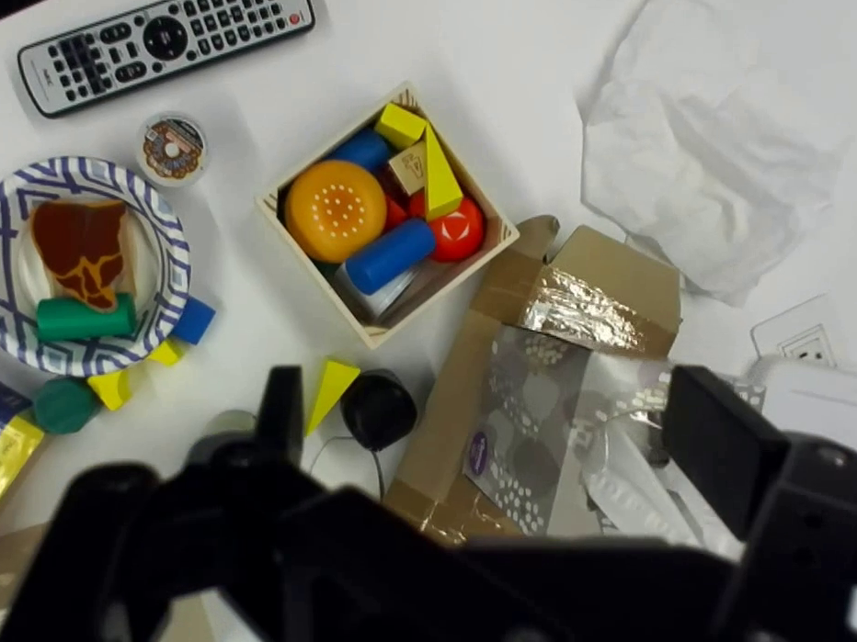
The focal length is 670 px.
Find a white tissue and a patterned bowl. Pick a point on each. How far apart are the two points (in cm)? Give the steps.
White tissue: pixel (712, 153), depth ~ 54.9 cm
Patterned bowl: pixel (5, 277), depth ~ 47.8 cm
Difference across the image ~ 54.8 cm
Depth difference = 54.9 - 47.8 = 7.1 cm
Total distance = sqrt(difference across the image**2 + depth difference**2) = sqrt(54.8**2 + 7.1**2) = 55.3 cm
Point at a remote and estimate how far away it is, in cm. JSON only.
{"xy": [205, 25], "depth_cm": 47.8}
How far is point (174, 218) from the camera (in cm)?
47.0
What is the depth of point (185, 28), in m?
0.48
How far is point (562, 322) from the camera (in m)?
0.49
